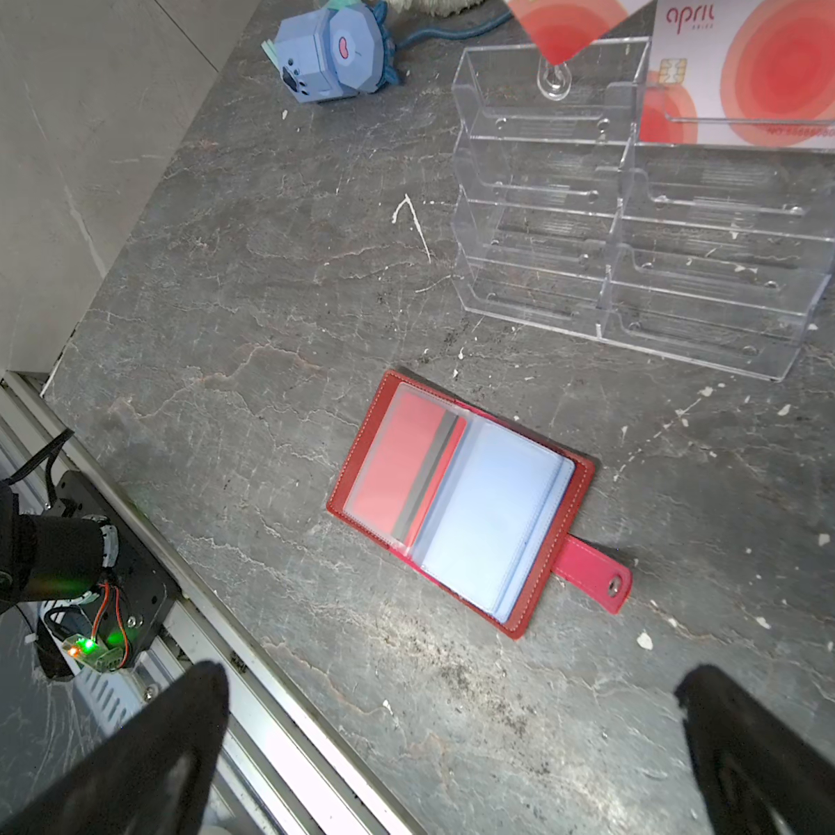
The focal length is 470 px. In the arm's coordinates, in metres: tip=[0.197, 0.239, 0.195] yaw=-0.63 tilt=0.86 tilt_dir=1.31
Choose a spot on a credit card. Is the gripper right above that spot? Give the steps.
Credit card: pixel (765, 72)
Going straight down, the gripper lands at: (581, 617)
Error right in the picture ≈ 0.107 m
Error up in the picture ≈ 0.211 m
Picture right, in the arm's axes = (cos(yaw), sin(yaw)) = (cos(-0.63), sin(-0.63)) = (0.808, -0.589)
Picture up, in the arm's axes = (-sin(yaw), cos(yaw)) = (0.589, 0.808)
Move = error right × picture right + error up × picture up = 0.107 × (0.808, -0.589) + 0.211 × (0.589, 0.808) = (0.211, 0.107) m
New position = tip + move = (0.197, 0.239) + (0.211, 0.107) = (0.408, 0.346) m
Distance to move = √(0.211² + 0.107²) = 0.237 m
Lined up (within 0.02 m)? 0.237 ≥ 0.02, so no
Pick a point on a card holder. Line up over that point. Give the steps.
Card holder: pixel (454, 506)
Going straight down, the gripper lands at: (581, 617)
Error right in the picture ≈ -0.072 m
Error up in the picture ≈ 0.060 m
Picture right, in the arm's axes = (cos(yaw), sin(yaw)) = (cos(-0.63), sin(-0.63)) = (0.808, -0.589)
Picture up, in the arm's axes = (-sin(yaw), cos(yaw)) = (0.589, 0.808)
Move = error right × picture right + error up × picture up = -0.072 × (0.808, -0.589) + 0.060 × (0.589, 0.808) = (-0.023, 0.091) m
New position = tip + move = (0.197, 0.239) + (-0.023, 0.091) = (0.174, 0.330) m
Distance to move = √((-0.023)² + 0.091²) = 0.094 m
Already lined up (within 0.02 m)? 0.094 ≥ 0.02, so no
